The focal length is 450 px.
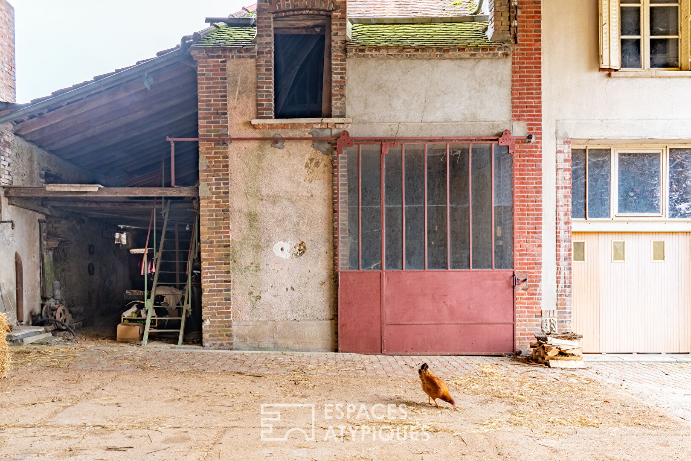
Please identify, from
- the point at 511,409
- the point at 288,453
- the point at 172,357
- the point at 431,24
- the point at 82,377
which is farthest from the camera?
the point at 431,24

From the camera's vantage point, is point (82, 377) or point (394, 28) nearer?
point (82, 377)

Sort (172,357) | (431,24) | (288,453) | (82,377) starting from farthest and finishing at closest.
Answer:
(431,24) → (172,357) → (82,377) → (288,453)

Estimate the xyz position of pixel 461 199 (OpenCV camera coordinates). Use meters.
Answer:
(1.96, -0.52, 7.55)

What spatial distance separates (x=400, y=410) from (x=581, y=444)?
68.7 inches

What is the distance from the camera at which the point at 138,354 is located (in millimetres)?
7207

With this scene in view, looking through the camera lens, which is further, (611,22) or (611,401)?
(611,22)

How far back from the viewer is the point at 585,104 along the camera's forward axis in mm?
7602

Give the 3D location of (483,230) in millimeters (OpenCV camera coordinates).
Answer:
(2340, 4, 7539)

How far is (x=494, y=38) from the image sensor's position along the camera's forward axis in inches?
296

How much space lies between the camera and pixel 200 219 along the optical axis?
7621 mm

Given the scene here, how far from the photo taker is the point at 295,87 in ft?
27.0

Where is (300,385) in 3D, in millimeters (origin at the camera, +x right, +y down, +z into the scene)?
(-583, 2007, 5773)

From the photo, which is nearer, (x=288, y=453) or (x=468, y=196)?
(x=288, y=453)

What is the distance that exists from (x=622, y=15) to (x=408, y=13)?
4.48 meters

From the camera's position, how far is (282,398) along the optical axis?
17.2ft

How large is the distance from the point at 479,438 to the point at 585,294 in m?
4.83

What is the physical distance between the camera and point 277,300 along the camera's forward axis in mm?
7605

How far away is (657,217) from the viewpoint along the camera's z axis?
7832 millimetres

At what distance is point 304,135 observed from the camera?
7.59m

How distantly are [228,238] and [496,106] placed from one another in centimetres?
509

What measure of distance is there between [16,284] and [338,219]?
19.5ft

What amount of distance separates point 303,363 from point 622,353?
222 inches
